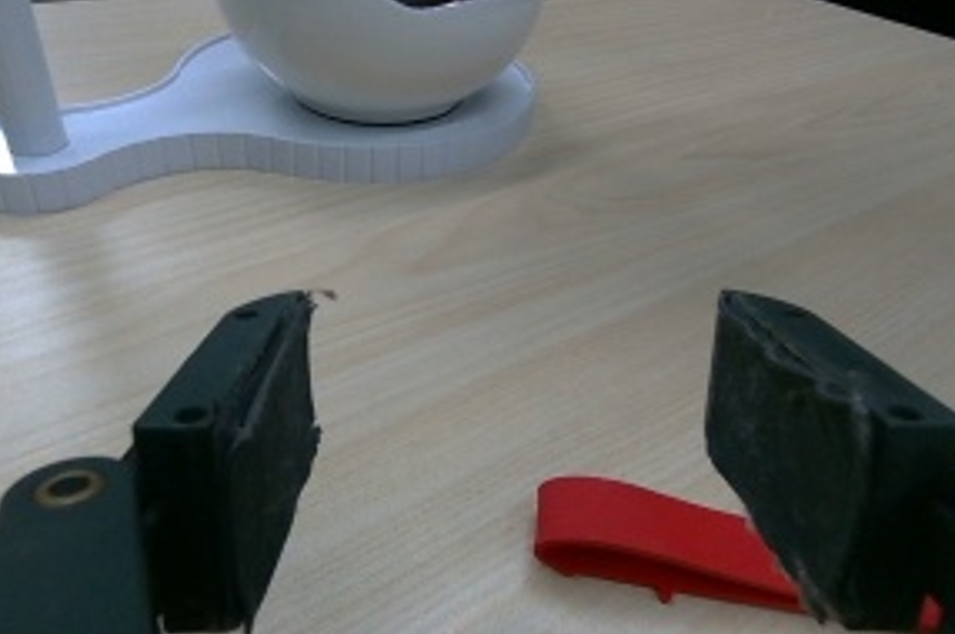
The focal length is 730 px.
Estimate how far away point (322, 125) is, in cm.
29.5
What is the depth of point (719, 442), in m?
0.099
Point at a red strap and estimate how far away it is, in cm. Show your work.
Pixel: (649, 535)
Edge pixels: (658, 597), (684, 501)
Size in the image = sqrt((684 - 658)^2 + (597 - 501)^2) = 99 px
Actual size ≈ 2.1 cm
Distance = focal length * actual size / size in the image = 730 * 2.1 / 99 = 15.5 cm
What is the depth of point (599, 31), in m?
0.483
